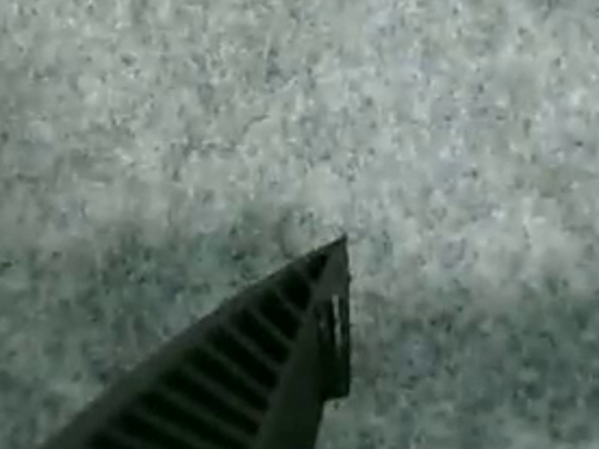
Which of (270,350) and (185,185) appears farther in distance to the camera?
(185,185)

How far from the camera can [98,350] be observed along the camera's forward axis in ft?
0.45

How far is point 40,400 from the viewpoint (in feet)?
0.46

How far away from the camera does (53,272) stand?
5.48 inches

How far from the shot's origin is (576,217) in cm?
12.2

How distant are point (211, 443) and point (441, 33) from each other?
0.06 meters

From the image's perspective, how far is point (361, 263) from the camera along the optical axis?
12.9cm

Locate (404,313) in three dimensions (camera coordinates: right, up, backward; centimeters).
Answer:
(1.4, -1.2, -12.8)

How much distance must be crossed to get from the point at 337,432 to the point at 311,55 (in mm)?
49

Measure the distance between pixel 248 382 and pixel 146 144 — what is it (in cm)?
4.5

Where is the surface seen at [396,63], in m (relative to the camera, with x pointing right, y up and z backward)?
(0.012, 0.021, -0.126)

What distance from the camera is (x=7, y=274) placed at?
141 mm

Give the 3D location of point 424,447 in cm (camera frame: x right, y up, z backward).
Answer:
(1.6, -2.9, -12.8)

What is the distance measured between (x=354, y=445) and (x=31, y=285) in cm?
4.9

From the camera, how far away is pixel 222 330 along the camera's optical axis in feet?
0.35

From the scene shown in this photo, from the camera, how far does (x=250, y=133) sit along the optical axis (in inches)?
5.17

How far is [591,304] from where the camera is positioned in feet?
0.40

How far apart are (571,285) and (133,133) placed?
0.202 feet

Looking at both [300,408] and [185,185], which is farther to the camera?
[185,185]
